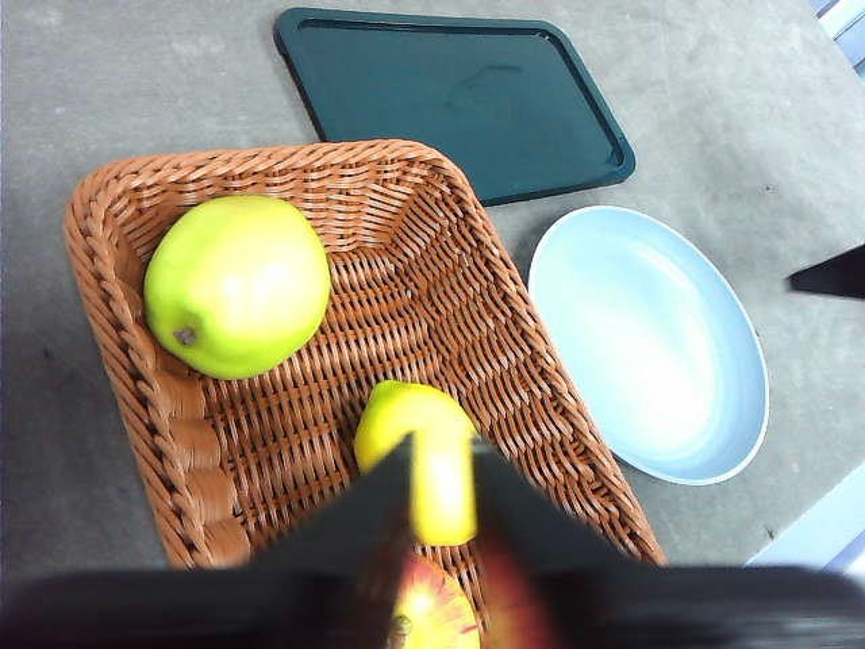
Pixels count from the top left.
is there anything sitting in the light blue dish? No, the light blue dish is empty.
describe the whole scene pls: A brown wicker basket on a grey surface holds a large yellow-green fruit, a smaller yellow fruit and a red and yellow fruit near the bottom edge. A flat dark green tray and a light blue oval dish, both empty, sit next to it. Blurry dark gripper parts cover the bottom of the view, and another dark object pokes in from the right.
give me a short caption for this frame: A woven basket of fruit sits on a grey surface beside a dark green tray and a light blue oval dish.
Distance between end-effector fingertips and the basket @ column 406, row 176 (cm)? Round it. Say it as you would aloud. twenty-three centimetres
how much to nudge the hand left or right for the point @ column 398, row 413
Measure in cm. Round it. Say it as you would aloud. two centimetres left
